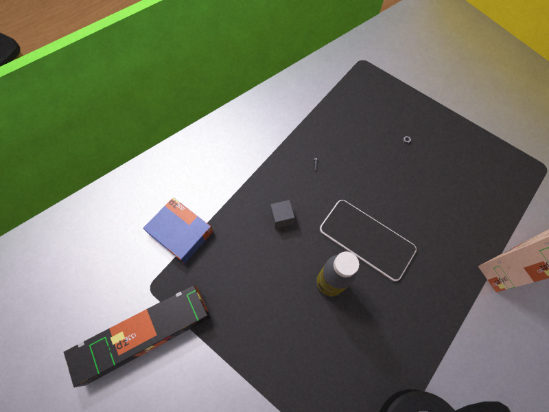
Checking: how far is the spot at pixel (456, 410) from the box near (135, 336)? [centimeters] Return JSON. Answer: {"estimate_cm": 41.2}
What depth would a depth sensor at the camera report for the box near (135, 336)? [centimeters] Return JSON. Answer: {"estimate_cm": 50.3}
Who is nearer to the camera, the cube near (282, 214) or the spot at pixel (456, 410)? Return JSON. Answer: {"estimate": "spot at pixel (456, 410)"}
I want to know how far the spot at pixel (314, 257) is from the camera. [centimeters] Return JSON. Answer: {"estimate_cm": 58.7}
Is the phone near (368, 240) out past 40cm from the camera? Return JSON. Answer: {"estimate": true}
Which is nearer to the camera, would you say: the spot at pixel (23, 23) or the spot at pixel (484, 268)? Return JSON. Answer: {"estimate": "spot at pixel (484, 268)"}
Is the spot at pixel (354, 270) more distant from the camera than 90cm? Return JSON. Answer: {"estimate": false}
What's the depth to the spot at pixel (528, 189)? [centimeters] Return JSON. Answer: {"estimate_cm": 64.3}
